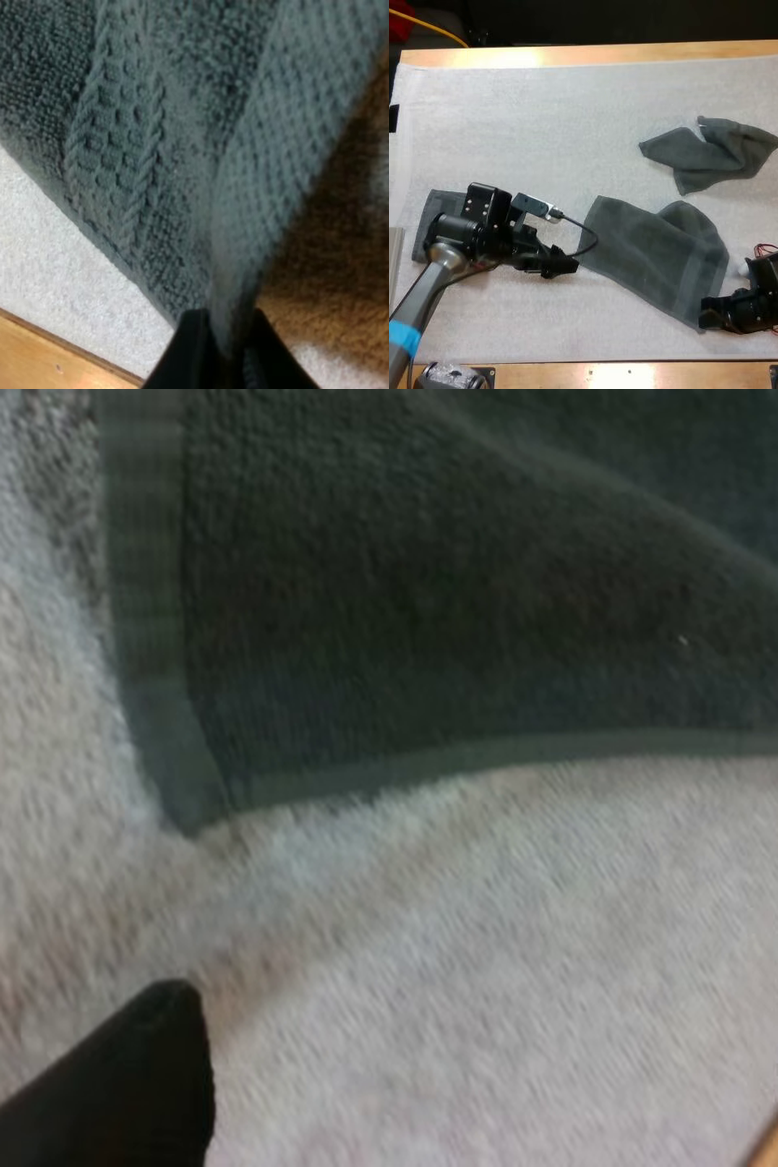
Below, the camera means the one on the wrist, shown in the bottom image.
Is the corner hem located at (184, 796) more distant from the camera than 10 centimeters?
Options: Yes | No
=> Yes
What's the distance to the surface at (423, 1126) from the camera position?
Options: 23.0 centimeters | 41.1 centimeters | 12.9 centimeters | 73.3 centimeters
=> 23.0 centimeters
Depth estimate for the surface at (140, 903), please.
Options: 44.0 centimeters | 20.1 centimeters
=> 20.1 centimeters
